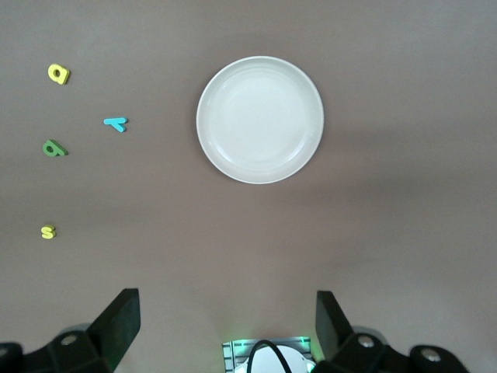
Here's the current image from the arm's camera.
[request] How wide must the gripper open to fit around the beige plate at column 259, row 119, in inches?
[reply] 7.9 in.
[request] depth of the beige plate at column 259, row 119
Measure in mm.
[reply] 488 mm.
